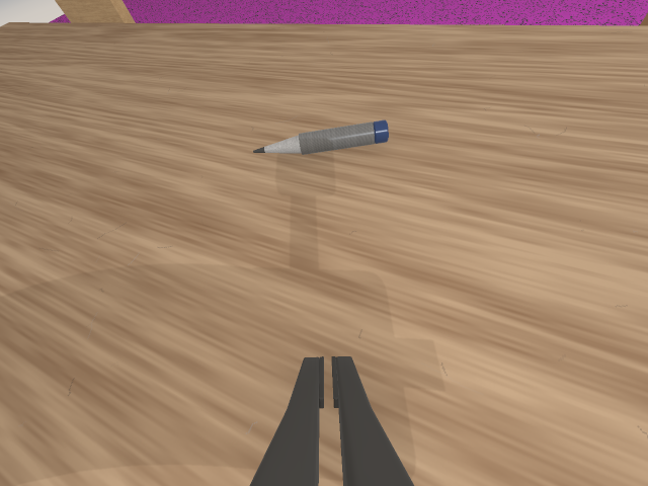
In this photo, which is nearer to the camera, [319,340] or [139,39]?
[319,340]

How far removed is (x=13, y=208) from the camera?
0.225 metres

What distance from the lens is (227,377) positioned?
13.1 cm

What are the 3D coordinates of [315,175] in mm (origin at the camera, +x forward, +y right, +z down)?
(194, -6, -44)

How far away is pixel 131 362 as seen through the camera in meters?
0.142

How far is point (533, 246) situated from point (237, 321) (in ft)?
0.486

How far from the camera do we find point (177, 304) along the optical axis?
156 millimetres

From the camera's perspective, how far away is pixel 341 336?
0.438 ft

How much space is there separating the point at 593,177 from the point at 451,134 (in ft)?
0.264

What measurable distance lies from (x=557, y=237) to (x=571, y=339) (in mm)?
51

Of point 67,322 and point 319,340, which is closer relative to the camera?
point 319,340

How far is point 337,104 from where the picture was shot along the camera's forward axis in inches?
9.27

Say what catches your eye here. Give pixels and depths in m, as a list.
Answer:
- marker (332, 139): 0.194 m

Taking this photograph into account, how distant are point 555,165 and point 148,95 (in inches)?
13.66

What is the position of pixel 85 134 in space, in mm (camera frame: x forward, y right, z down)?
(271, -218, -100)

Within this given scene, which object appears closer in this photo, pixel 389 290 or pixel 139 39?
pixel 389 290

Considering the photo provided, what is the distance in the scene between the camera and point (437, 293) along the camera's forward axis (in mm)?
138

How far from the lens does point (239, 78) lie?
28.6cm
